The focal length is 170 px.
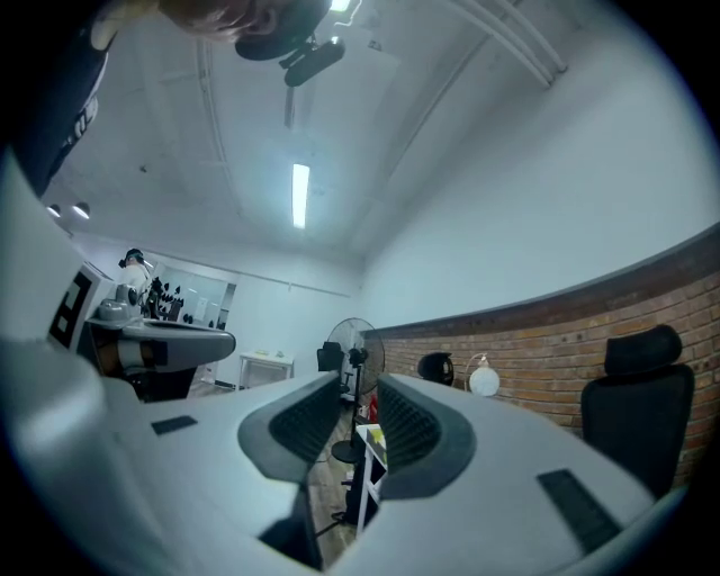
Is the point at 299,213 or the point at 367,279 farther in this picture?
the point at 367,279

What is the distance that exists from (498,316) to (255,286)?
3.468m

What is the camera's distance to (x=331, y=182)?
2.187 m

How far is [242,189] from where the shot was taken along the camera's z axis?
230.3 centimetres

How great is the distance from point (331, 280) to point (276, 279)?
108.1 cm

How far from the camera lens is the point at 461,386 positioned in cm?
106.3

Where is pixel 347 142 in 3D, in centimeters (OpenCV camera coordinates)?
(-19.7, -175.2, 163.4)

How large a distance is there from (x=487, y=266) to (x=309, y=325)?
9.339 ft

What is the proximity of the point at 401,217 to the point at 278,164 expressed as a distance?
196.7 cm

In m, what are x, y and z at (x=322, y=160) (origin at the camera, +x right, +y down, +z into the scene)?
(-0.542, -1.695, 1.871)

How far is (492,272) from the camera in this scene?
946mm

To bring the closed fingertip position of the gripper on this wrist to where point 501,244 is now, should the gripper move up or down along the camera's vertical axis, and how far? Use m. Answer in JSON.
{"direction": "up", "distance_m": 0.343}

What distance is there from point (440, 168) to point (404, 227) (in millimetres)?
905

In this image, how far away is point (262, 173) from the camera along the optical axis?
2.052 metres

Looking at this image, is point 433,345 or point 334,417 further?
point 433,345

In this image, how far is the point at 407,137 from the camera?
1456 mm

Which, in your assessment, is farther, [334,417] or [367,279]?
[367,279]

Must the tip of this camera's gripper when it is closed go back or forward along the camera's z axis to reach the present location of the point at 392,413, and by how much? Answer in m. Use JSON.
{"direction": "back", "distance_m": 0.019}

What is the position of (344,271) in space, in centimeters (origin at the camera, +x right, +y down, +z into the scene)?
(-39.9, -37.1, 356.1)

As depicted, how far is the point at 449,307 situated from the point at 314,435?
4.533 feet

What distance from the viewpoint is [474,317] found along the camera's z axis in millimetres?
1132

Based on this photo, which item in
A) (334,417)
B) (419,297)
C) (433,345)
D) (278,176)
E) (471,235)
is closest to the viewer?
(334,417)

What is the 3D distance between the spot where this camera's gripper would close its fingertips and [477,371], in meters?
0.796

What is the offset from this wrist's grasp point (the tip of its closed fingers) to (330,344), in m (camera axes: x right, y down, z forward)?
(-0.574, 0.920, 2.721)

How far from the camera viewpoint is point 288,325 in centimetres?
285.6

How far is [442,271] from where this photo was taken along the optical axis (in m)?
1.411

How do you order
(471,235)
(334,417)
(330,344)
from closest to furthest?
(334,417)
(471,235)
(330,344)
